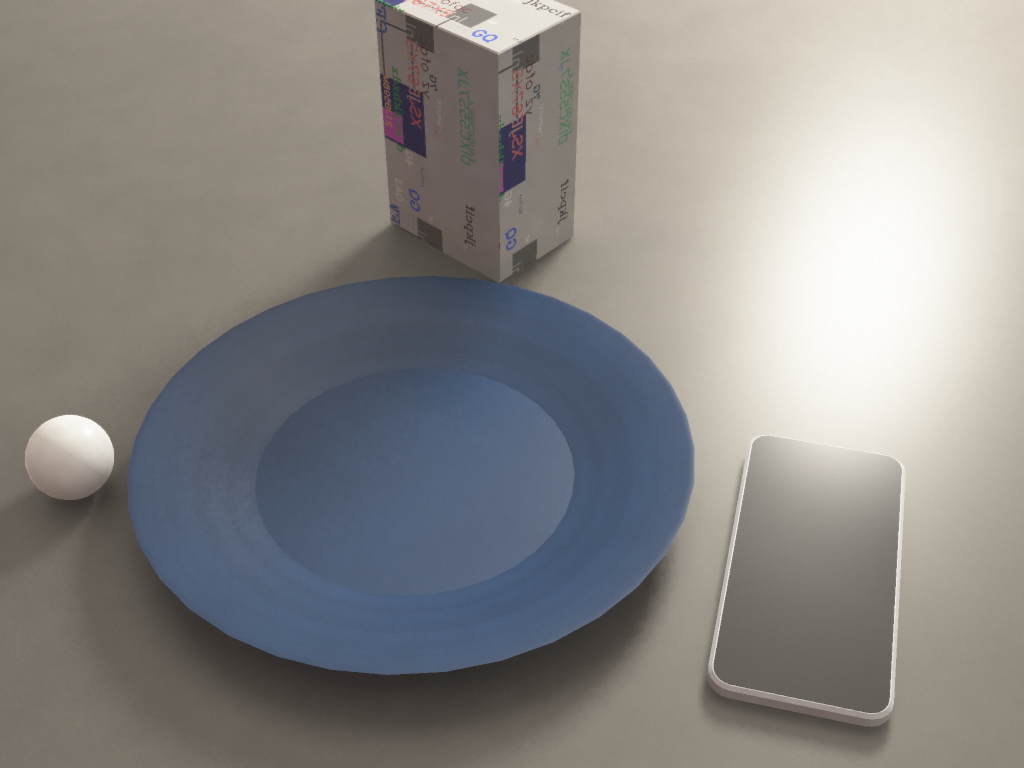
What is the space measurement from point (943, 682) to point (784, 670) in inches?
2.66

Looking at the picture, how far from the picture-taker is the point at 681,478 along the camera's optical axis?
2.024 feet

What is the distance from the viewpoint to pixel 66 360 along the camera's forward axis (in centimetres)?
71.4

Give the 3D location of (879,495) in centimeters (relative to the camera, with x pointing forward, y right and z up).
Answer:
(62.7, 17.2, -5.2)

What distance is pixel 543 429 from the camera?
667 millimetres

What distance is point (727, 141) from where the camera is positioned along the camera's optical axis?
2.887ft

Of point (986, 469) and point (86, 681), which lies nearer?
point (86, 681)

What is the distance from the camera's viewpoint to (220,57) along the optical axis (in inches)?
38.10

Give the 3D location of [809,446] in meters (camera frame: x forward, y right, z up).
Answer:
(0.652, 0.145, -0.030)

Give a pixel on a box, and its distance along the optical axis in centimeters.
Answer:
(481, 125), 70.5 centimeters

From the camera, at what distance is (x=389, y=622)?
0.569 m

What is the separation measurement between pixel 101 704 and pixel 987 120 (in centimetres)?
67.4

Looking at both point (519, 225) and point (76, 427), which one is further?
point (519, 225)

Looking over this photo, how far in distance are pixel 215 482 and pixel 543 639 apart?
18.4 centimetres

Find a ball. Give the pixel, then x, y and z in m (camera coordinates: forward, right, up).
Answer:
(69,457), at (0.611, -0.202, -0.033)

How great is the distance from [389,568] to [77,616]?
13.7 centimetres

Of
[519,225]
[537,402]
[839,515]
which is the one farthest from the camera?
[519,225]

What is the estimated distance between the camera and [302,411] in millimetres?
677

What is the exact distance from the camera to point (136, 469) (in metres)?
0.621
